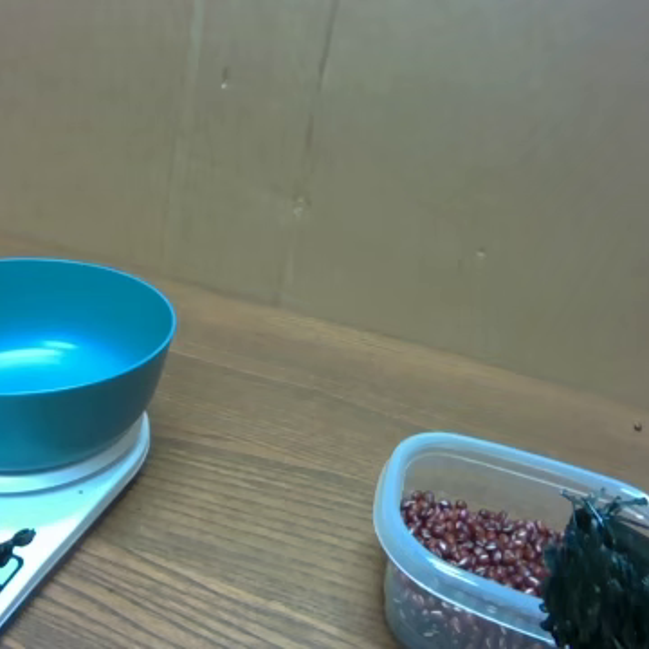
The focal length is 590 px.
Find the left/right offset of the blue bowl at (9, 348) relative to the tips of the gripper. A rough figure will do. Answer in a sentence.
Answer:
The lateral offset of the blue bowl at (9, 348) from the gripper fingertips is 18 centimeters left.
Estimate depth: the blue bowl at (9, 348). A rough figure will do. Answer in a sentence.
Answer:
Measured from the camera, the blue bowl at (9, 348) is 40 centimeters away.
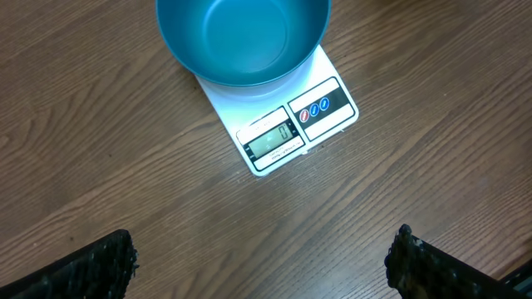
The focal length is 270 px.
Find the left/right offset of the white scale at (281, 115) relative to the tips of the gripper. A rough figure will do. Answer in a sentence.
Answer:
The lateral offset of the white scale from the gripper fingertips is 2 centimeters right.
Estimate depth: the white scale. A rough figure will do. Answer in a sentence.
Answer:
Measured from the camera, the white scale is 33 centimeters away.
